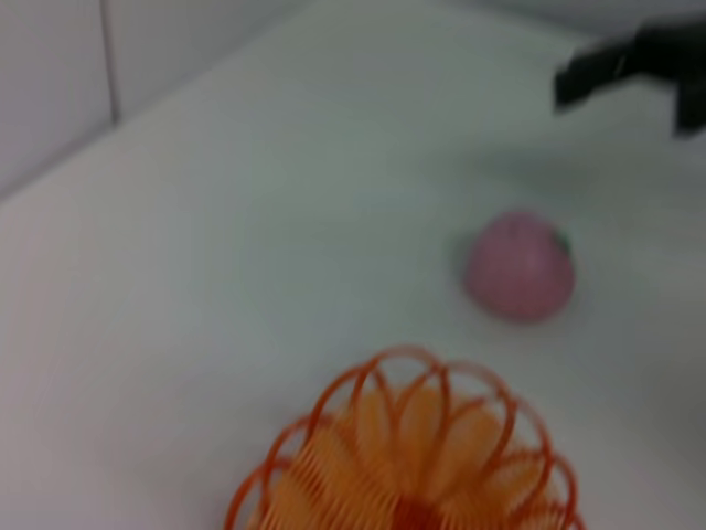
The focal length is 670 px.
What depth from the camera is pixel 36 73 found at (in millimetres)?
392

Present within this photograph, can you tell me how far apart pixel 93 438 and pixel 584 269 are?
29.1 cm

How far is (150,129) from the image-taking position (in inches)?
18.50

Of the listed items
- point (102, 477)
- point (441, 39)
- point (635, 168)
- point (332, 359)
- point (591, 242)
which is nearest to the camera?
point (102, 477)

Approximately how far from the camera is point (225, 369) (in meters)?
0.330

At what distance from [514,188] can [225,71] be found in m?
0.247

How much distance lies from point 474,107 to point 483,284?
0.225 meters

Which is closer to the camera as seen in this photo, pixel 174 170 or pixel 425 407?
pixel 425 407

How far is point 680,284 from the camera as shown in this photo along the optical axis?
1.360 feet

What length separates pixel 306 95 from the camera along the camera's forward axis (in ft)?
1.731

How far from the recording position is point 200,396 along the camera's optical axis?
1.042 feet

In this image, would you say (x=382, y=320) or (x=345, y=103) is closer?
(x=382, y=320)

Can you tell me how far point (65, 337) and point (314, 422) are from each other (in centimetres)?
14.4

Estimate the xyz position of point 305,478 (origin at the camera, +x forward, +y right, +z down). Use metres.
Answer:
(0.261, -0.016, 0.082)

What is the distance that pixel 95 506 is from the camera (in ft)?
0.901

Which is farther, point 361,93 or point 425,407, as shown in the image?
point 361,93

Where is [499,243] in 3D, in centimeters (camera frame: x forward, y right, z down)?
(35.8, 8.2, -1.3)

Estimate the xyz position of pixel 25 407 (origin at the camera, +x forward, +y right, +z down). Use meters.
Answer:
(0.304, -0.143, 0.063)

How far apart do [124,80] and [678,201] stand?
39.5 cm

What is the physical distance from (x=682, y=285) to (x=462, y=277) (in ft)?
0.450

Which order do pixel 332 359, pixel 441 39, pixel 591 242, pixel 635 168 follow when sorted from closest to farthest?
pixel 332 359, pixel 591 242, pixel 635 168, pixel 441 39

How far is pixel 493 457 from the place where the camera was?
0.286 m

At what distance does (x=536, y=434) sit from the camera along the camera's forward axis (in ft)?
1.054
